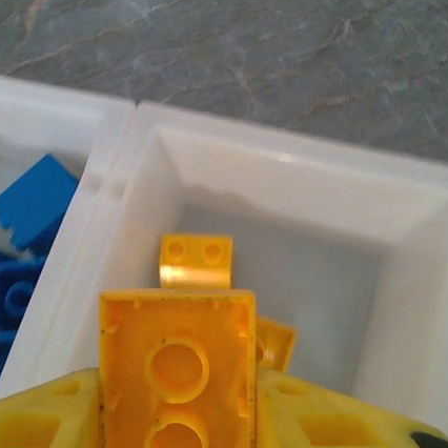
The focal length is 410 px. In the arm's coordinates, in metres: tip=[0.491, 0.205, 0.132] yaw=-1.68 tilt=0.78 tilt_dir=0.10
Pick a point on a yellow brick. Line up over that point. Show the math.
Yellow brick: at (176, 353)
Where the gripper would land: (181, 388)
Offset right in the image ~ 0.002 m
Offset up in the image ~ 0.007 m
Image right, in the arm's axes = (cos(yaw), sin(yaw)) = (cos(-1.68), sin(-1.68)) = (-0.109, -0.994)
Image up, in the arm's axes = (-sin(yaw), cos(yaw)) = (0.994, -0.109)
Move = offset right * image right + offset up * image up = 0.002 * (-0.109, -0.994) + 0.007 * (0.994, -0.109) = (0.007, -0.003) m
Goal = tip + move = (0.491, 0.205) + (0.007, -0.003) = (0.498, 0.202) m
Length of the move = sqrt(0.007**2 + (-0.003)**2) = 0.008 m
Already lined up (within 0.02 m)? 0.008 < 0.02, so yes
